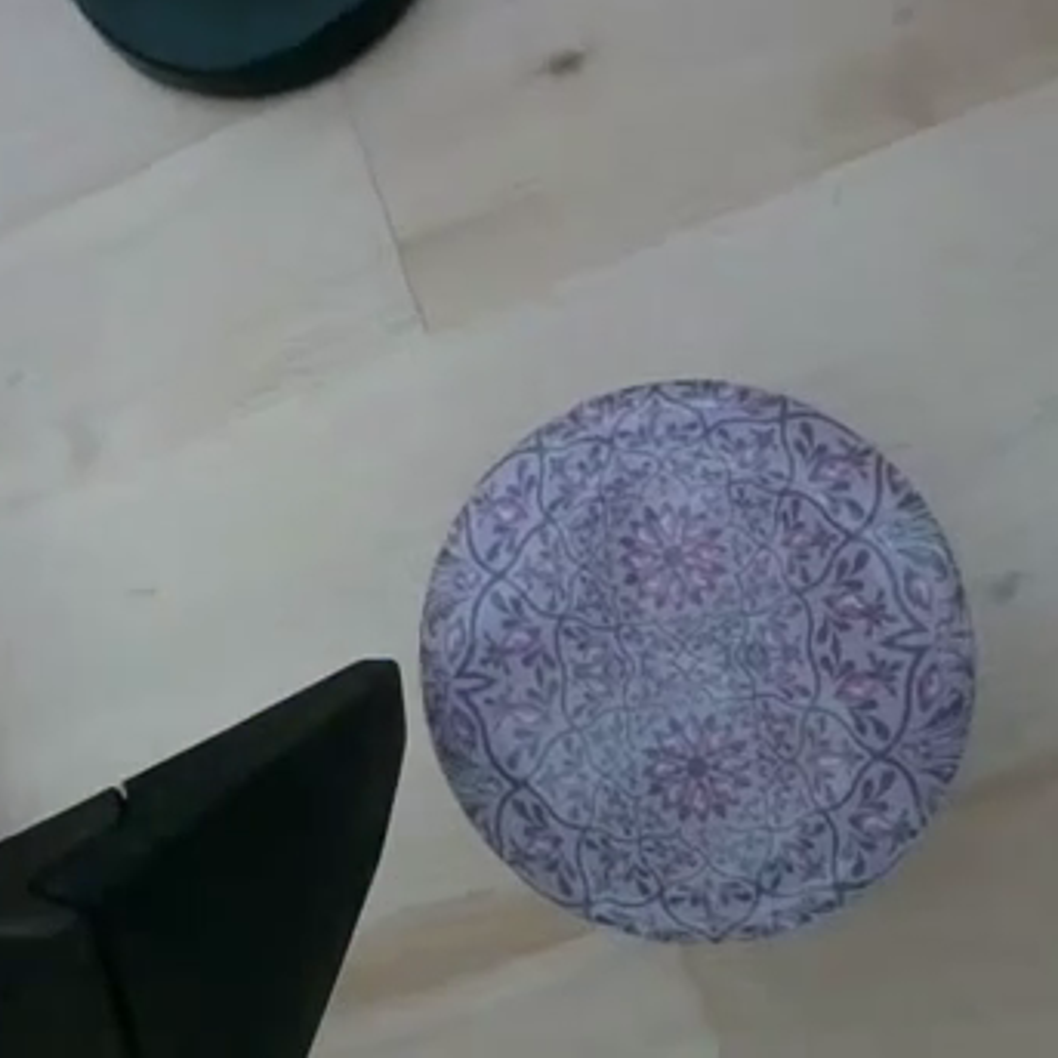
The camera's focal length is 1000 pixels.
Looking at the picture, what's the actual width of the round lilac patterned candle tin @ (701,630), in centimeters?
Approximately 6.1 cm
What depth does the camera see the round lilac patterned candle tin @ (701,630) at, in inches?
Approximately 4.3 in
